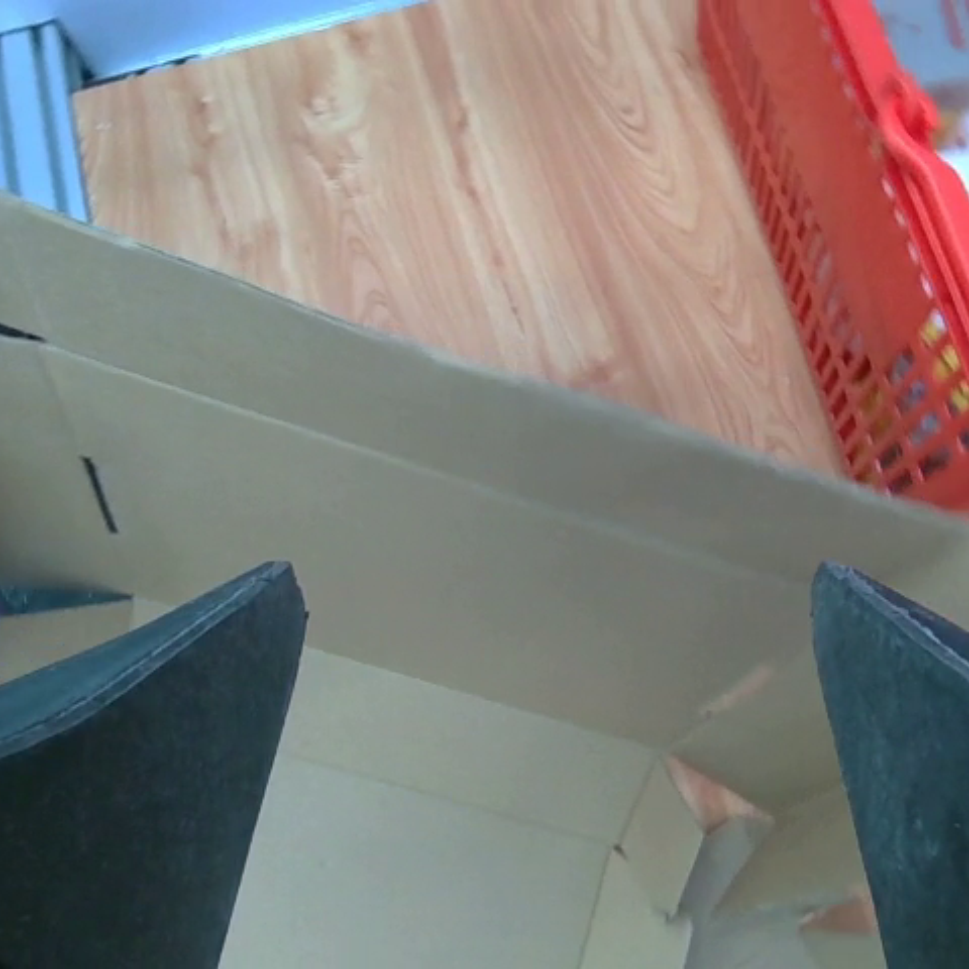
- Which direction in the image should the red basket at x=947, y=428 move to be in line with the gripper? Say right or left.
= left
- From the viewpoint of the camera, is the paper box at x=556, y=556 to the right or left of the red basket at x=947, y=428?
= left
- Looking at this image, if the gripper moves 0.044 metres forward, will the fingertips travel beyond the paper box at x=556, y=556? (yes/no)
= No
